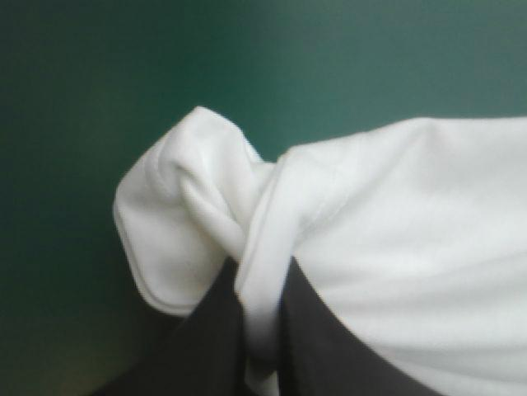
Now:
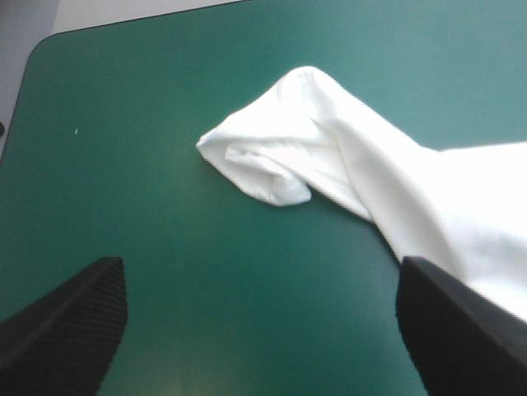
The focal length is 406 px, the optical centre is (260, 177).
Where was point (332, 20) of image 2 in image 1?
out of view
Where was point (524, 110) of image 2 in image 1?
out of view
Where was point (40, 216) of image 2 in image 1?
out of view
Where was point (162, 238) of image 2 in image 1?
out of view
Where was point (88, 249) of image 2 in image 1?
out of view
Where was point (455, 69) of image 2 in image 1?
out of view
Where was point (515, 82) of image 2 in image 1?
out of view
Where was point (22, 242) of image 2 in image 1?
out of view
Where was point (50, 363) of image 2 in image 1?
on the gripper
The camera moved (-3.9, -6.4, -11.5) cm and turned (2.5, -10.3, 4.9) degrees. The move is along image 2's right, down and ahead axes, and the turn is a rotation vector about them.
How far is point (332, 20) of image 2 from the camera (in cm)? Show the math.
Same point in image 1: out of view, so can't triangulate
Estimated depth ~ 37.5 cm
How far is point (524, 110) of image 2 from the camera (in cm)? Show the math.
Same point in image 1: out of view, so can't triangulate
Estimated depth ~ 29.8 cm
